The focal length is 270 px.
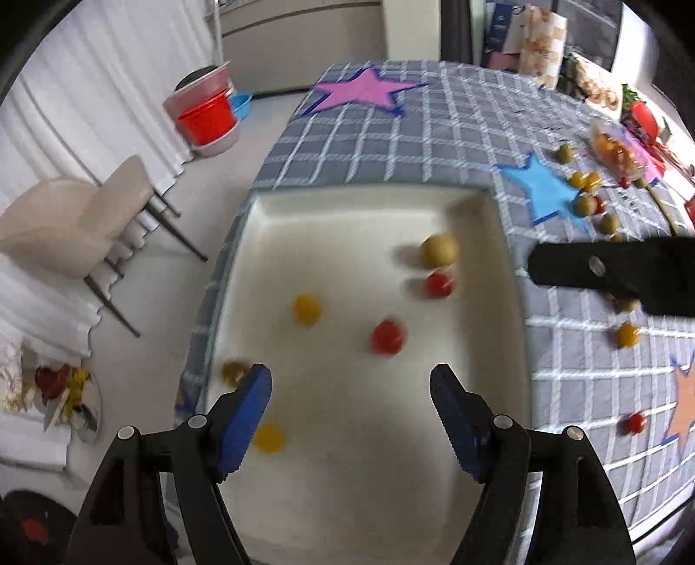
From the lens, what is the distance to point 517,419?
0.135 meters

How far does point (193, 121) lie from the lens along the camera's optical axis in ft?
3.398

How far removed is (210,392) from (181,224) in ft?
4.026

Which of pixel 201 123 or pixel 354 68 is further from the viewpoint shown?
pixel 201 123

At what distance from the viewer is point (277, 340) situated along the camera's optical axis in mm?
193

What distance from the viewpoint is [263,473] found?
0.501ft

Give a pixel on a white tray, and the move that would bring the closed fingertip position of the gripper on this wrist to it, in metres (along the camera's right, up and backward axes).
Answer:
(374, 204), offset (0.021, 0.115, -0.095)

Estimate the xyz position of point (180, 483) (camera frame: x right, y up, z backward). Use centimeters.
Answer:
(-4.3, -4.7, -4.5)

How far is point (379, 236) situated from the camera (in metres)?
0.220

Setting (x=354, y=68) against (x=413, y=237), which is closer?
(x=413, y=237)

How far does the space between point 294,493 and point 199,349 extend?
0.462 feet

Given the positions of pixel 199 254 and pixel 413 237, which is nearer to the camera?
pixel 413 237

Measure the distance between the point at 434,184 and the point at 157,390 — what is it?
3.458ft

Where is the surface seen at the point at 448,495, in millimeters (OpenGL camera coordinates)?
(65, -131, -133)

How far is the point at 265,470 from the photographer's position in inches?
6.03

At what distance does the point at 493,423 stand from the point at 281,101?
2012 mm

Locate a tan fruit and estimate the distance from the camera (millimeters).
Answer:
(440, 251), 183 millimeters

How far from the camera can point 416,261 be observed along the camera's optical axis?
205 mm

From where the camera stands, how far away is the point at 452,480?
13.7 cm

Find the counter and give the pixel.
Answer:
(456, 131)
